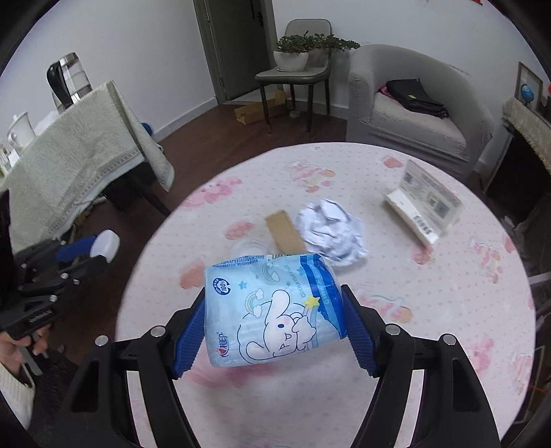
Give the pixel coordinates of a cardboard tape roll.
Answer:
(285, 232)

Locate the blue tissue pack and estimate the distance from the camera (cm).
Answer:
(272, 309), 10.4 cm

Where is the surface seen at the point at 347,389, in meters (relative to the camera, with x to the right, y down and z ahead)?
(0.052, 0.112, 0.113)

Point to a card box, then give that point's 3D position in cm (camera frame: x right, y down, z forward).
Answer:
(425,206), at (15.9, -2.7, 18.2)

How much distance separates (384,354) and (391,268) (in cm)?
11.9

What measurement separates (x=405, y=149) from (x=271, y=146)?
2.631 feet

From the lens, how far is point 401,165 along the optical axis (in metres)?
0.24

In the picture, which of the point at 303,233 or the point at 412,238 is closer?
the point at 303,233

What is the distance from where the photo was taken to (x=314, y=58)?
1.03 meters

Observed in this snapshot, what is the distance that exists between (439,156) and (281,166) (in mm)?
881

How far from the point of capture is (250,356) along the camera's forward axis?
90 millimetres

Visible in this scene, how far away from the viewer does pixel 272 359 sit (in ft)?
0.30

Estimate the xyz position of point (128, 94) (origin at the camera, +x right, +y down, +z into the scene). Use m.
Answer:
(-1.231, -1.151, 1.164)

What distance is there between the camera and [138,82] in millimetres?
1172

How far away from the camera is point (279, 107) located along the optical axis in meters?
1.50

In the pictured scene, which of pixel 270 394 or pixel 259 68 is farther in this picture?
pixel 259 68

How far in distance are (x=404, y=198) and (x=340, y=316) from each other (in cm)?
17.4

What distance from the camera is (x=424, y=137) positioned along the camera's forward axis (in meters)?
0.67

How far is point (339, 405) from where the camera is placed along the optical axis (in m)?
0.11

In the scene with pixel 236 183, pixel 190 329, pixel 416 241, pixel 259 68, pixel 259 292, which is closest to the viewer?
pixel 190 329
